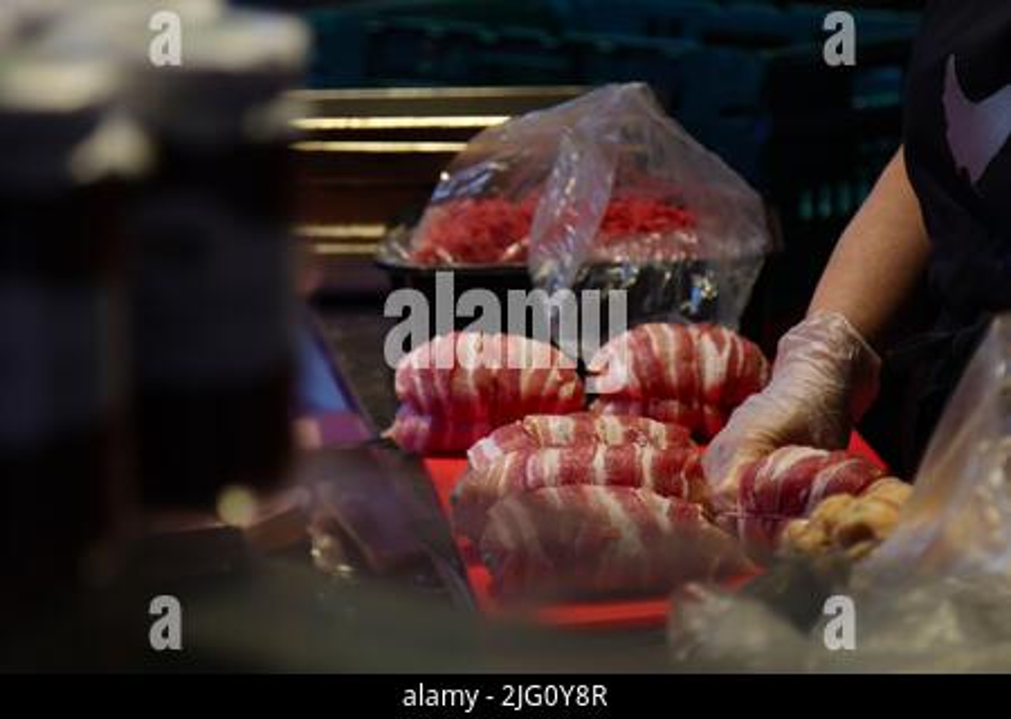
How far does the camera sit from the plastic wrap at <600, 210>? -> 2.46 m.
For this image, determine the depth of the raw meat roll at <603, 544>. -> 1.63 m.
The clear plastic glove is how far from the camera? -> 2.03 m.
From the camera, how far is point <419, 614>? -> 1.52 m.
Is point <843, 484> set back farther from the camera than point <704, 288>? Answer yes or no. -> No.
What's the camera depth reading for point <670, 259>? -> 2.41 m.
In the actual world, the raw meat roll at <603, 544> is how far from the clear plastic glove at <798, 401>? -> 0.43 m.
